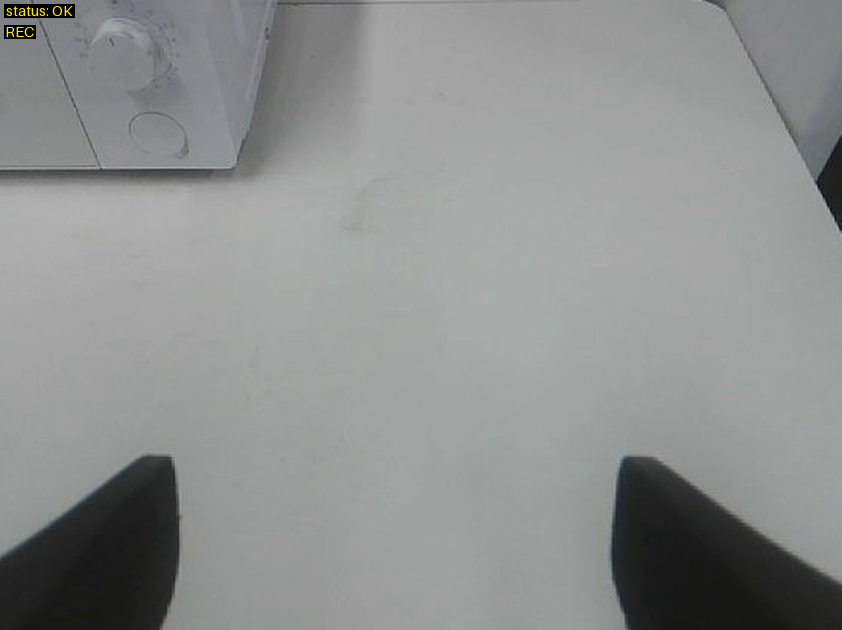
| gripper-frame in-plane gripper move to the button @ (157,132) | Left by 147 mm, then up by 4 mm |
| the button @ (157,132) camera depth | 493 mm |
